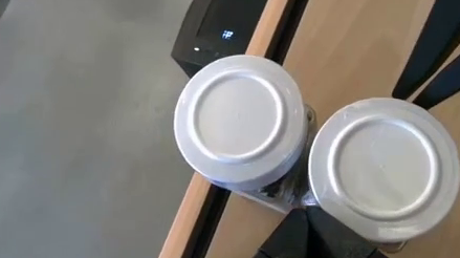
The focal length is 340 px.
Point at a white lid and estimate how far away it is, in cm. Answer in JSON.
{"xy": [385, 165], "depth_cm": 10.0}
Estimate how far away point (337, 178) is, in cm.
10.0
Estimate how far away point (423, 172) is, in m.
0.098
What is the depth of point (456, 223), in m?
0.194
